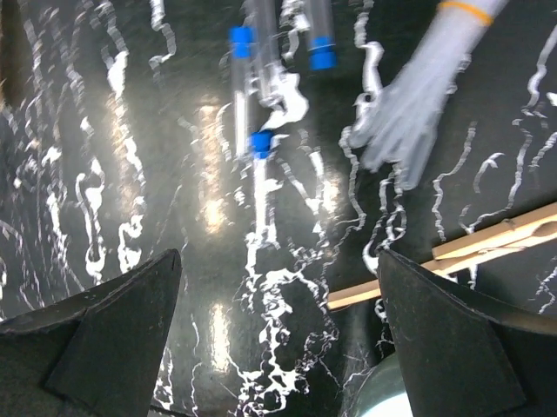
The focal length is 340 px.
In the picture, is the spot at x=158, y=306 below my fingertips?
Yes.
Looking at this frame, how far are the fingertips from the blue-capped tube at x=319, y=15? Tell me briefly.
The gap is 14.8 centimetres.
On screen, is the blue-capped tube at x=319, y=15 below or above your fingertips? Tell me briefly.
In the photo, the blue-capped tube at x=319, y=15 is above the fingertips.
